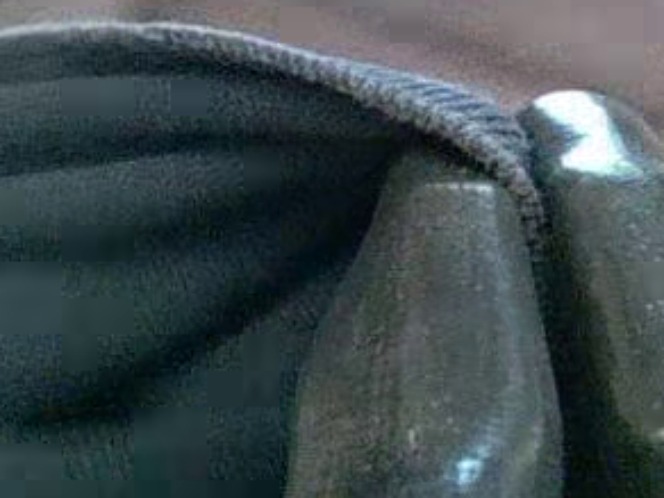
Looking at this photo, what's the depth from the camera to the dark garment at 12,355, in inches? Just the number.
3.5
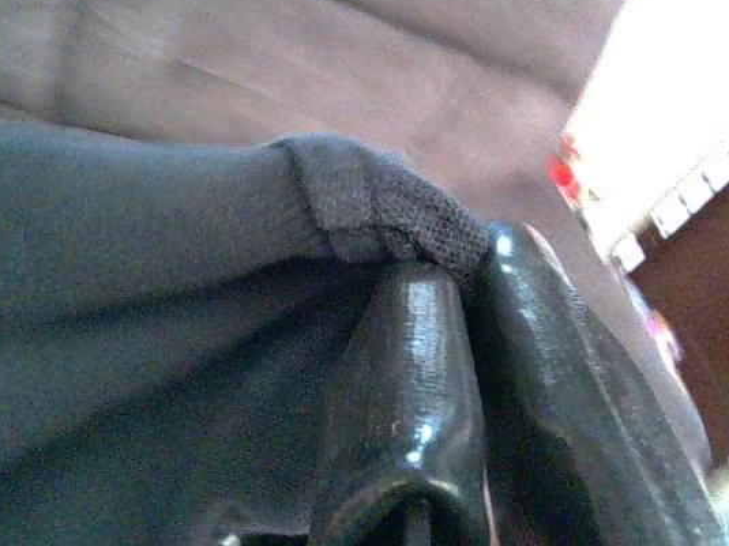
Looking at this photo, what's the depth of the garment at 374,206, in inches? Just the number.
3.0
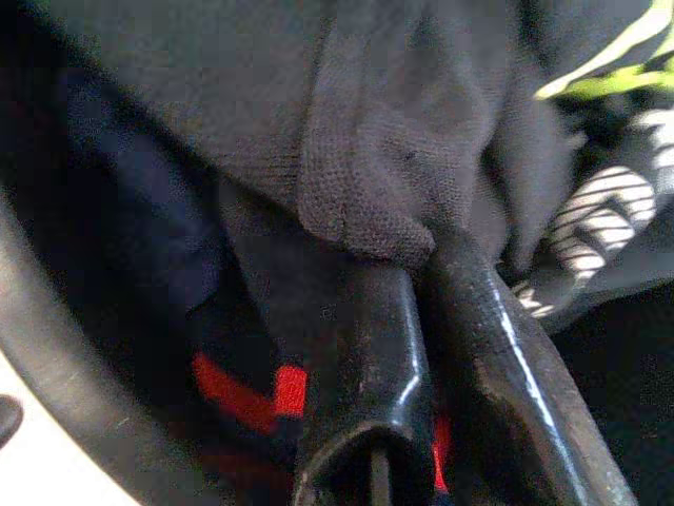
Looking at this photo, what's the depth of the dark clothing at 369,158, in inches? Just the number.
2.8
